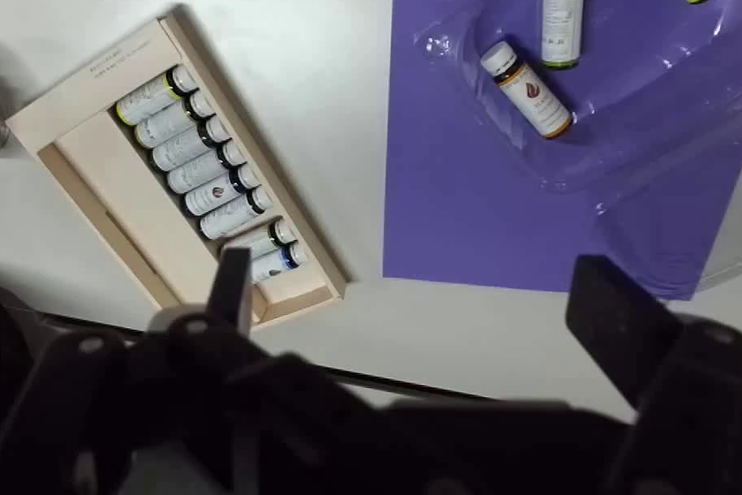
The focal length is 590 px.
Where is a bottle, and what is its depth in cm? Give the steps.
Position in the image: (516, 79)
Edges: (490, 50), (563, 132)
Apparent span = sqrt((563 - 490)^2 + (132 - 50)^2) = 110 px
True span ≈ 8.1 cm
Distance from the camera = focal length * true span / apparent span = 590 * 8.1 / 110 = 43.4 cm
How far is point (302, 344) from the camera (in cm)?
61.5
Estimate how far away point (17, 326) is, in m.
0.666
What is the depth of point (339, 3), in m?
0.435
